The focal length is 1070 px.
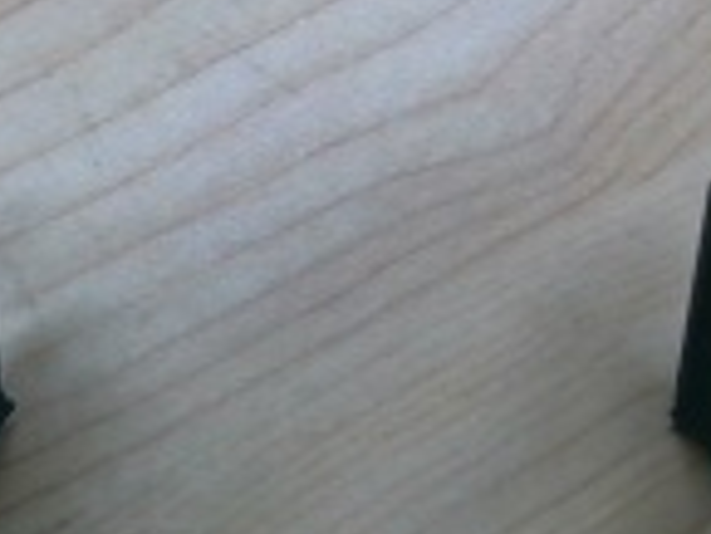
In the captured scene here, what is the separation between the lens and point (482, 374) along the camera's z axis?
0.11m

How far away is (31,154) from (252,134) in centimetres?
2.4

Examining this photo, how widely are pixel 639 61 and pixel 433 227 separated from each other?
0.03 metres

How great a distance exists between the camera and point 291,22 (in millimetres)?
125

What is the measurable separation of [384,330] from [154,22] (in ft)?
0.15

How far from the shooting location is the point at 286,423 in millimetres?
105

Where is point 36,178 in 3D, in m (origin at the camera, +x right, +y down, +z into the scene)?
(-0.035, -0.010, 0.113)

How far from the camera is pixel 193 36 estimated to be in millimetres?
123

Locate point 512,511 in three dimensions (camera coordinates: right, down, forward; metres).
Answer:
(0.015, 0.023, 0.104)

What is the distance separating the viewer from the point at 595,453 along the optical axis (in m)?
0.11

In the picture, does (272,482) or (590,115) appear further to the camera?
(590,115)

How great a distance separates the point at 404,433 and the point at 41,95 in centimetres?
5.5

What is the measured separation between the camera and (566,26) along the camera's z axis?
0.418ft

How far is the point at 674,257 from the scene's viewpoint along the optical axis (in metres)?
0.12

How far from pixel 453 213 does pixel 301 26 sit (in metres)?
0.03

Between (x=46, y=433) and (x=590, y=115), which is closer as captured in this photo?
(x=46, y=433)

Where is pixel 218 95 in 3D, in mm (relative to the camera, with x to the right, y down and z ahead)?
(-16, -19, 120)

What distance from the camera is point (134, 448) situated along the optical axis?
0.10 m

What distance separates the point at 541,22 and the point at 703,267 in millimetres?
45

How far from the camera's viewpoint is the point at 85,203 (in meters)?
0.11
